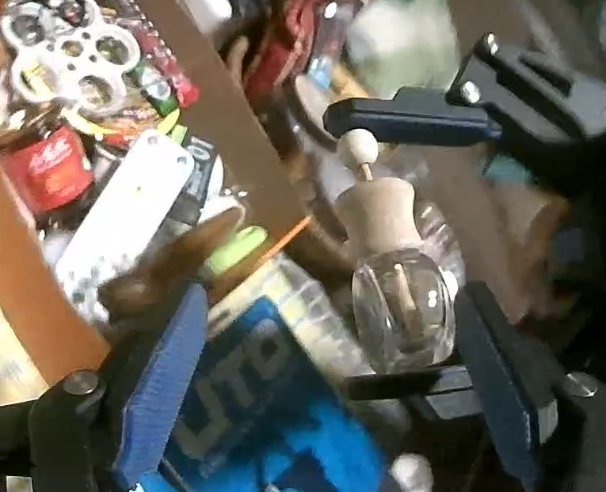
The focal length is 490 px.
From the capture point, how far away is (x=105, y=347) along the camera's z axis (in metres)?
0.22

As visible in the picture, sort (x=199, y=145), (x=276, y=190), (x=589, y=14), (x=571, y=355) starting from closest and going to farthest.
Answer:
(x=571, y=355)
(x=199, y=145)
(x=276, y=190)
(x=589, y=14)

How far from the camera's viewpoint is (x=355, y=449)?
14.87 inches

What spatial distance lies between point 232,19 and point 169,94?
14.8cm

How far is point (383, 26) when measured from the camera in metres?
1.17

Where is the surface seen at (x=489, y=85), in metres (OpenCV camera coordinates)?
(0.064, -0.054, 0.151)

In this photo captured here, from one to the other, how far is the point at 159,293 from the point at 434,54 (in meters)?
1.34

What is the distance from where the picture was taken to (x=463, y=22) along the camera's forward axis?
1575mm

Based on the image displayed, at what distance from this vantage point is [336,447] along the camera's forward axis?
36.4cm

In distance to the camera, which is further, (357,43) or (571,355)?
(357,43)

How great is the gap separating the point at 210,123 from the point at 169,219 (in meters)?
0.15

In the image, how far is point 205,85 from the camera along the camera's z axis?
0.42m

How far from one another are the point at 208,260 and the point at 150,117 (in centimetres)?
12.8

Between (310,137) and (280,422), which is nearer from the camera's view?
(280,422)

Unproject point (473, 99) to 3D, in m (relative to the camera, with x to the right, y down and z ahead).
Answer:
(0.056, -0.047, 0.147)

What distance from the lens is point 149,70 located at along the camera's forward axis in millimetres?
353

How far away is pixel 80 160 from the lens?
10.56 inches

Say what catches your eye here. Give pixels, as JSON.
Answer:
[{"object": "bottle", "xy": [402, 312]}]
